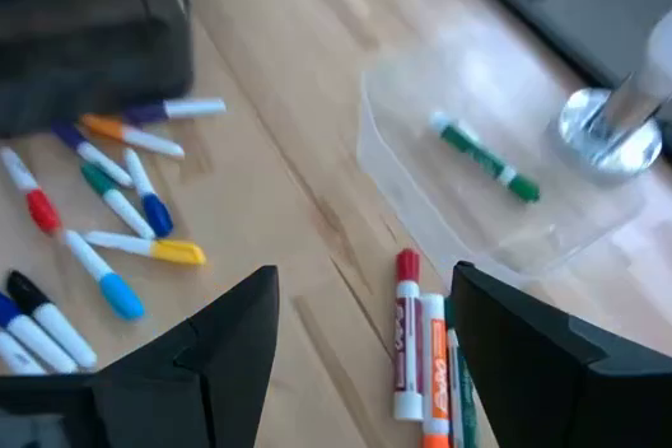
To bring the orange marker at x=108, y=127 toward the green marker at x=456, y=136, should the gripper drag it leftward in the image?
Answer: No.
If the green marker at x=456, y=136 were pushed sideways until it fit snugly against the orange marker at x=108, y=127, which way would it travel in the photo, right or left?
Answer: Left.
If a loop walks image rows from top to bottom, which of the red marker at x=407, y=397 or the orange marker at x=108, y=127 does it hit last?
Answer: The red marker.
